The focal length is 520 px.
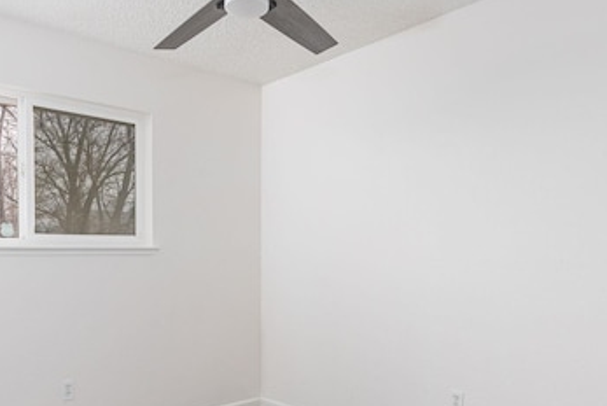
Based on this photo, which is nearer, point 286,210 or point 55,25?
point 55,25

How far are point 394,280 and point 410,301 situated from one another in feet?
0.56

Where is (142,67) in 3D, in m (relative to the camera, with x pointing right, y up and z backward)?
(-1.09, 0.89, -3.55)

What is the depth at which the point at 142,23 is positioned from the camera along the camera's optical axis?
10.2 feet

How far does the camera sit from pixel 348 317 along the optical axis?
11.7ft

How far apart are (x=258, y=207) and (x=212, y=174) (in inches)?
19.9

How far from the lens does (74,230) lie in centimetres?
322

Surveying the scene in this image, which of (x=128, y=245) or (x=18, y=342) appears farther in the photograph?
(x=128, y=245)

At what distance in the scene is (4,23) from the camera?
294 centimetres

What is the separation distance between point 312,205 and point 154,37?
1.54 m

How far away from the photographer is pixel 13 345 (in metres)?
2.77

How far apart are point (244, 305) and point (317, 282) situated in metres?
0.66

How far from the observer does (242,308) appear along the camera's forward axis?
13.2 feet

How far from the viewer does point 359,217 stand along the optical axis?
3.59 meters

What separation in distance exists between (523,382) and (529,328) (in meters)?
0.28

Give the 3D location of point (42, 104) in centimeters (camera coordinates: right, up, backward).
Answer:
(-159, 59, -313)

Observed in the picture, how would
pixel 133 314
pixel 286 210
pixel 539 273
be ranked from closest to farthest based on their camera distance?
pixel 539 273
pixel 133 314
pixel 286 210

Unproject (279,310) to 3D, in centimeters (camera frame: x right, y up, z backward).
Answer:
(-20, -86, -405)

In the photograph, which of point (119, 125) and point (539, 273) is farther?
point (119, 125)

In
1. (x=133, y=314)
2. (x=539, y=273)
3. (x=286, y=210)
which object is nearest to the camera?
(x=539, y=273)

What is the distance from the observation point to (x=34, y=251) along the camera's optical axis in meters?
2.92

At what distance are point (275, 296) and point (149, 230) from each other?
1.14 metres

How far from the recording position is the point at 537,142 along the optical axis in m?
2.84
